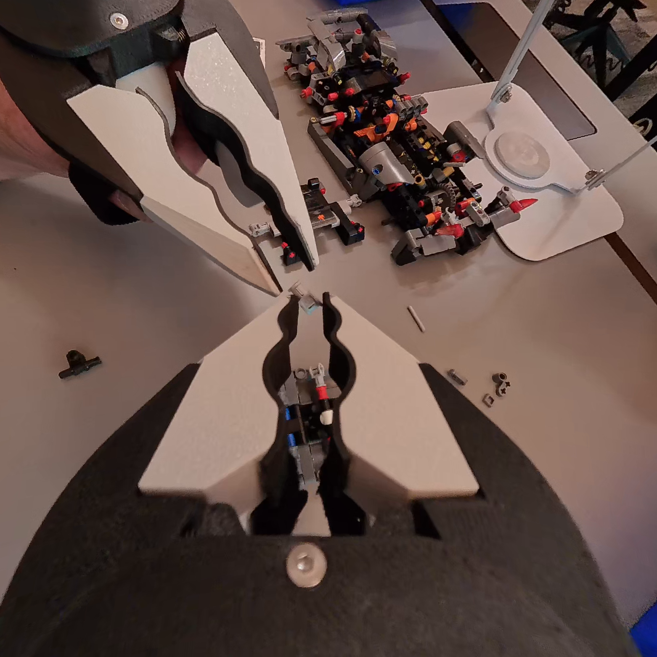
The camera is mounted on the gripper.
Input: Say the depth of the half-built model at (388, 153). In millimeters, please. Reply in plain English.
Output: It's about 279 millimeters away.
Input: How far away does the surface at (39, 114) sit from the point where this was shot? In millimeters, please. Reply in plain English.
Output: It's about 114 millimeters away.
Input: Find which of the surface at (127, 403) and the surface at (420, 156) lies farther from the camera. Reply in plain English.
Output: The surface at (420, 156) is further.
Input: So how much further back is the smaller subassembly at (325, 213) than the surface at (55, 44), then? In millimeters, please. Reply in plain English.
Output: About 161 millimeters.
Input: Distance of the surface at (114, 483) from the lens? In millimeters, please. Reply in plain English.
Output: Roughly 61 millimeters.
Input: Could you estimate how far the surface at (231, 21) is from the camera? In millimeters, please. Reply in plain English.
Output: Estimated at 141 millimeters.
